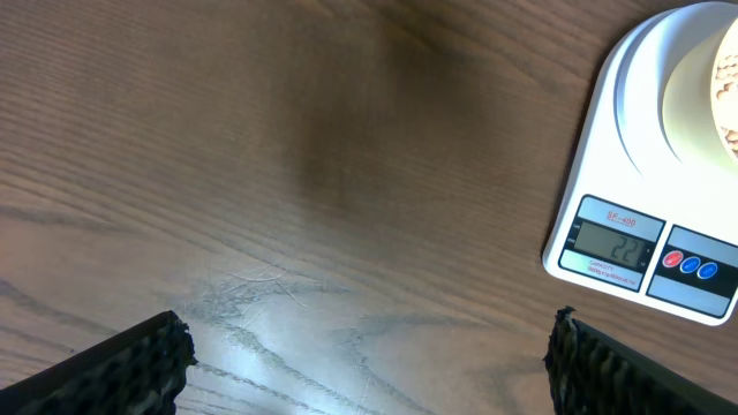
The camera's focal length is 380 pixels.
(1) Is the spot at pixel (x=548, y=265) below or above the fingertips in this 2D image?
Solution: above
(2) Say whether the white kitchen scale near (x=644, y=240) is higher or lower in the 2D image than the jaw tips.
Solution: higher
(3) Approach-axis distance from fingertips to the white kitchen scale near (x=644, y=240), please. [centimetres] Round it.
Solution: roughly 16 centimetres
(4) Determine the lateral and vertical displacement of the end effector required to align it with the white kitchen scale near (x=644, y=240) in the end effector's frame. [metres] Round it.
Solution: right 0.20 metres; down 0.07 metres
